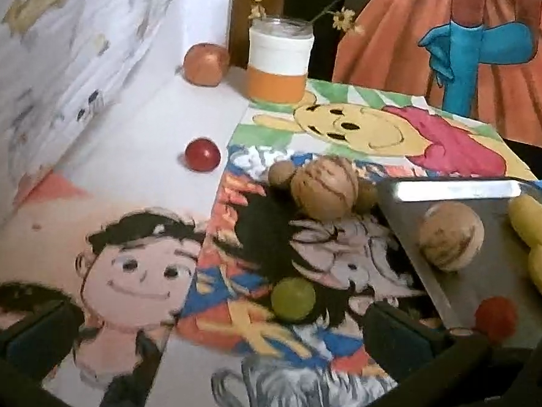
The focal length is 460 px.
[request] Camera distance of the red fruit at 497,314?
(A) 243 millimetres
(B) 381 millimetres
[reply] A
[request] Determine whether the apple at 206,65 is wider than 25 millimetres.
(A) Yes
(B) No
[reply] A
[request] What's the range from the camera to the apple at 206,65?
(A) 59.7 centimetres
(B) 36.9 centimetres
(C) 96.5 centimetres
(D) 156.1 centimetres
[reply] A
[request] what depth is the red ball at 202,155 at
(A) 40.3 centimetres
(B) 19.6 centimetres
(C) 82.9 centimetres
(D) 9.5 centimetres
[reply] A
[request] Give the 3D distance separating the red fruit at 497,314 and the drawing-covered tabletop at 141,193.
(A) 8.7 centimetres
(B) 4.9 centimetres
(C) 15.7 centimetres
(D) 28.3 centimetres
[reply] D
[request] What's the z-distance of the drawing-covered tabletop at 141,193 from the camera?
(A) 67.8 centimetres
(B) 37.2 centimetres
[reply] B
